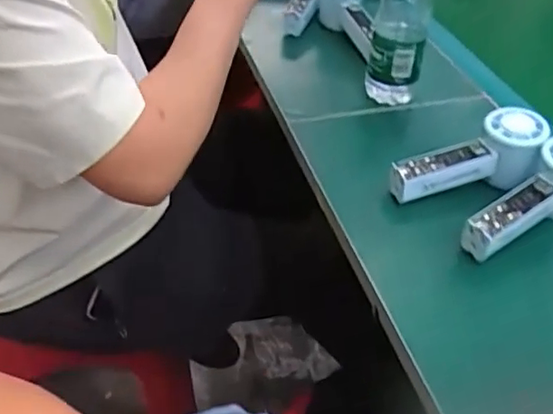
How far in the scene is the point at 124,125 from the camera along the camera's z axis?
1.563 feet

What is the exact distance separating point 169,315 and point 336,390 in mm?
210

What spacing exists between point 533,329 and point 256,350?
0.742 meters

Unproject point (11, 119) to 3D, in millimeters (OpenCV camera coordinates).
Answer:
(-202, -66, 454)

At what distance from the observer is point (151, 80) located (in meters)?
0.555

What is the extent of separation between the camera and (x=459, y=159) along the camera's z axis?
55.6cm

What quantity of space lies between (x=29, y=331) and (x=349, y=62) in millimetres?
527

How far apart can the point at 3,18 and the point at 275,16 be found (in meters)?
0.442

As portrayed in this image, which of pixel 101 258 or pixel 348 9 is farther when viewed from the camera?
pixel 348 9

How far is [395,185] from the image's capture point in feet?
1.801

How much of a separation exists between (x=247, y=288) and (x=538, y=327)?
12.89 inches

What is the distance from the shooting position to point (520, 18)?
1504 millimetres

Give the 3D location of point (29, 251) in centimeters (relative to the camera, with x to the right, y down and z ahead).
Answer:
(-25.9, 4.7, 62.6)

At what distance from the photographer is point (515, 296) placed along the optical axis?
0.613 m

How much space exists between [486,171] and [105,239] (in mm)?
401

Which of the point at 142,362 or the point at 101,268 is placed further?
the point at 142,362

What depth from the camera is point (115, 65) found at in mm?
474

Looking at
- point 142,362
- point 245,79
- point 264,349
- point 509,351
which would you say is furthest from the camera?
point 264,349

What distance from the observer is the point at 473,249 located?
500mm

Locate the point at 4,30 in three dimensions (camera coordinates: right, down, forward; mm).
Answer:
(-199, -129, 436)

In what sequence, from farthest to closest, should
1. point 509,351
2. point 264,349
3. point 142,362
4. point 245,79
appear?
point 264,349
point 142,362
point 245,79
point 509,351

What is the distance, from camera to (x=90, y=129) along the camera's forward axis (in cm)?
46.5

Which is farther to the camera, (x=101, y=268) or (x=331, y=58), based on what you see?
(x=331, y=58)
